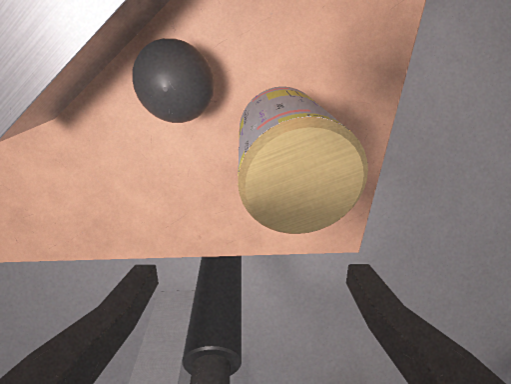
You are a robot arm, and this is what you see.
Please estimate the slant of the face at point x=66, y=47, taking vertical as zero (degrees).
90

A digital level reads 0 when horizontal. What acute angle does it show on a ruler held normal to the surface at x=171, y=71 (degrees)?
67

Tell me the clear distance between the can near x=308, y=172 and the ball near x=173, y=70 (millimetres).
28

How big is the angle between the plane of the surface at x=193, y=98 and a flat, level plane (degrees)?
39

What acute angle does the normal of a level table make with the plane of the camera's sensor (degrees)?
60

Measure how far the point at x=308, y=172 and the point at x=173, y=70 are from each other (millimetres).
106

